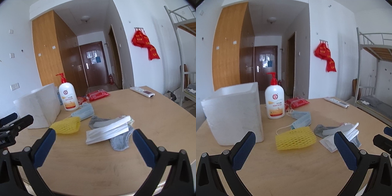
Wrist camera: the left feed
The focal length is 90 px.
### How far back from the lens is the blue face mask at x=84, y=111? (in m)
About 0.366 m.

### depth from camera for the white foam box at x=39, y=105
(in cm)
About 30.7 cm.

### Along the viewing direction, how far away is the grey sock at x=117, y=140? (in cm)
About 21.0 cm.

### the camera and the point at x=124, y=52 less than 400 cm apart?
Yes.

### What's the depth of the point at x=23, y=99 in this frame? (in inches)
About 11.6 in.

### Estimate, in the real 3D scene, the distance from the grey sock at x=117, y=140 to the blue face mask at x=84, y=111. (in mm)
About 194 mm.

